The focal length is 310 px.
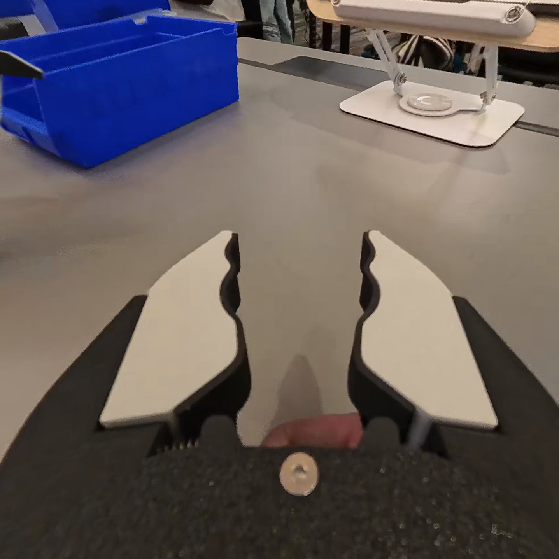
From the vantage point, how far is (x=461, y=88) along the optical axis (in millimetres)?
472

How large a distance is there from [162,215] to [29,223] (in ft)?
0.415

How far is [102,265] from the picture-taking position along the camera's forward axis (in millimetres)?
271

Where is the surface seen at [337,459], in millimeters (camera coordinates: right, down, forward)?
(10, 29, 53)

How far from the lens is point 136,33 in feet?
1.701

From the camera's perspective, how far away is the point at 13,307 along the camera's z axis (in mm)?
250

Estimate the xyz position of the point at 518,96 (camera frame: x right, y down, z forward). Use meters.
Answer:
(0.372, -0.285, 0.436)

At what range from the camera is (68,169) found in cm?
38.8

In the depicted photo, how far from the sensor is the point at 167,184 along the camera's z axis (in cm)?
34.7

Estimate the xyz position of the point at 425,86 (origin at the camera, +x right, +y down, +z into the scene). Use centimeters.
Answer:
(24.5, -32.3, 47.9)

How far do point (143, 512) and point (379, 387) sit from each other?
46mm

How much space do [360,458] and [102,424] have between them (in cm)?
4.8

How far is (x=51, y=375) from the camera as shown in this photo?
21.0cm

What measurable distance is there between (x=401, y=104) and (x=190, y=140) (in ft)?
1.001

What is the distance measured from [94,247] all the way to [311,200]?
200 mm

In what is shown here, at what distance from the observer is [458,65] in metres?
1.834

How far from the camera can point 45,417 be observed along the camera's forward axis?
0.218ft
